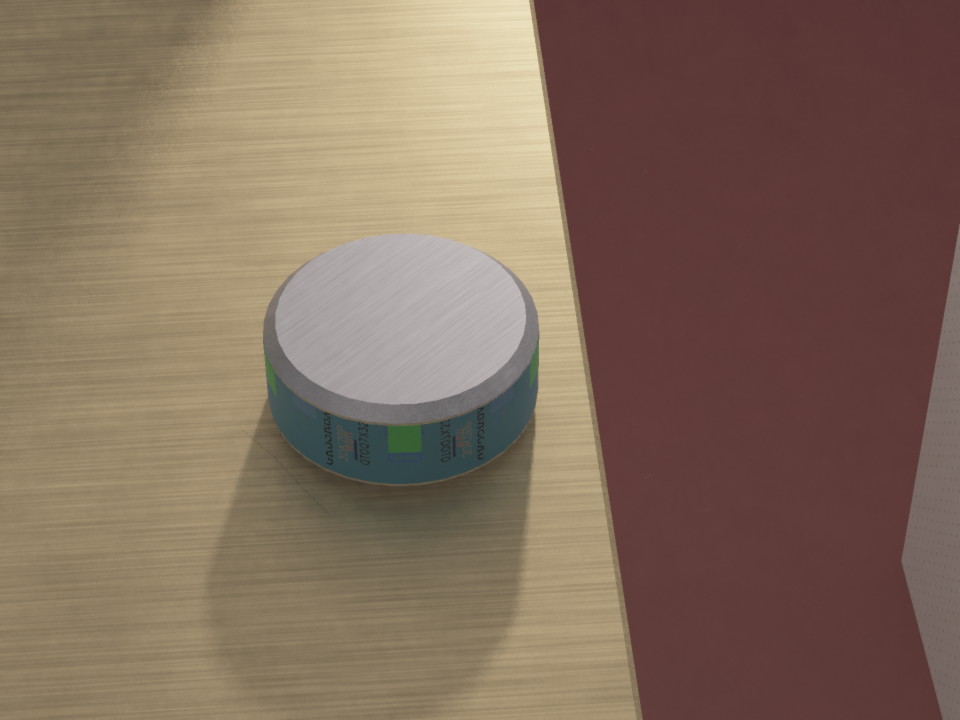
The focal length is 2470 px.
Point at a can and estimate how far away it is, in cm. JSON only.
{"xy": [401, 359], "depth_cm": 74.4}
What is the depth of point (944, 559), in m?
1.689
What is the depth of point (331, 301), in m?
0.763
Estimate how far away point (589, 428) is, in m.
0.772
